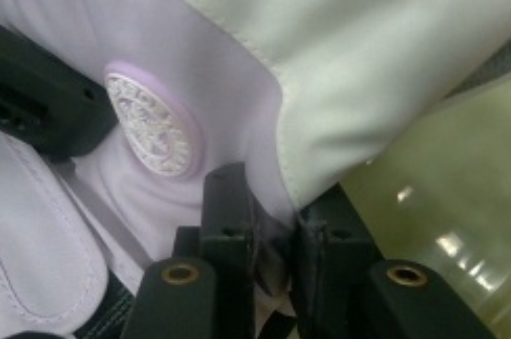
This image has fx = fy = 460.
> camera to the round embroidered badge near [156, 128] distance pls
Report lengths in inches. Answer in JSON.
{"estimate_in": 3.4}
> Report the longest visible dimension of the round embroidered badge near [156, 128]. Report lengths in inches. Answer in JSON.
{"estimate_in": 0.8}
